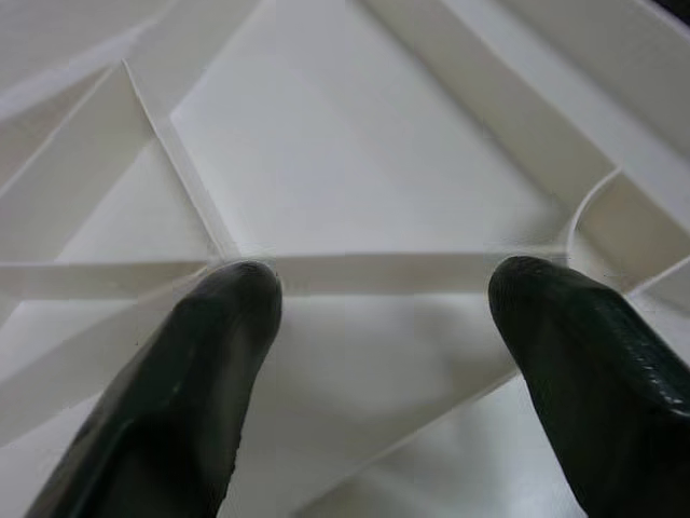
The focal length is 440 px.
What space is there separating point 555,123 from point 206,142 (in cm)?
12.0

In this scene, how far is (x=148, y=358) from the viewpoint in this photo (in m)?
0.062

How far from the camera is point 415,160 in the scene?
0.487ft

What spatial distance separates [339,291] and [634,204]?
8.8 centimetres

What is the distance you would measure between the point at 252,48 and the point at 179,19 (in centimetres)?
3.4

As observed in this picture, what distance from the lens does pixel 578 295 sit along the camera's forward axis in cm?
7.1

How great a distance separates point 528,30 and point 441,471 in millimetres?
159

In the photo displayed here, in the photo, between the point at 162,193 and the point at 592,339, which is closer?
the point at 592,339

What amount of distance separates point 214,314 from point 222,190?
0.090 m

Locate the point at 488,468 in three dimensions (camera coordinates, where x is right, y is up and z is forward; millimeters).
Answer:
(33, -50, 105)

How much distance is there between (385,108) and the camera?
0.159 metres

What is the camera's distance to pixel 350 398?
0.114 meters

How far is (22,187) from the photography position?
14.8 centimetres

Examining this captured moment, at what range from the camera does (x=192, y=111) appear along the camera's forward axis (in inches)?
6.74

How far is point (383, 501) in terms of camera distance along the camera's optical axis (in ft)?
0.340

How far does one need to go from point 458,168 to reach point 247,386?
0.100 meters

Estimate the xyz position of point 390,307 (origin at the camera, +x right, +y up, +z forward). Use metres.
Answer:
(0.011, -0.014, 0.130)

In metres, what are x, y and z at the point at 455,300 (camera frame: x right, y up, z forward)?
(0.030, -0.012, 0.128)

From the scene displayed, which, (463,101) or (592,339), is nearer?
(592,339)

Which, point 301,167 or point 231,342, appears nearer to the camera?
point 231,342

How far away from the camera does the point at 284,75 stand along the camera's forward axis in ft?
0.571

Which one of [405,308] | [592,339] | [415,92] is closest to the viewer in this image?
[592,339]

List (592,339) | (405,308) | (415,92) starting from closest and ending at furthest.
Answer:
(592,339)
(405,308)
(415,92)
